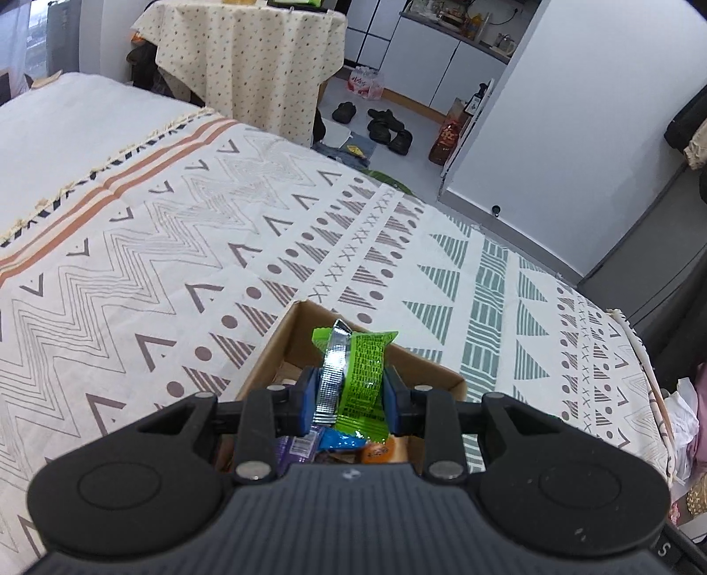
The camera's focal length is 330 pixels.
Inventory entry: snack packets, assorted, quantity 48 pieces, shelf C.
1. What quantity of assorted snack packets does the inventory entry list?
The entry lists 48 pieces.
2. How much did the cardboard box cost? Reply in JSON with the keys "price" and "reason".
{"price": null, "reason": "The price of the box can't be told from the photo."}
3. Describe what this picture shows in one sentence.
A black gripper holds a shiny packet above an open cardboard box of small items on a patterned bedspread, with shoes on the floor and cabinets in the background.
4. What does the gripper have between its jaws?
A bright green and silver packet
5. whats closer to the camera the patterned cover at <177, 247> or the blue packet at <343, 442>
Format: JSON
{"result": "blue packet"}
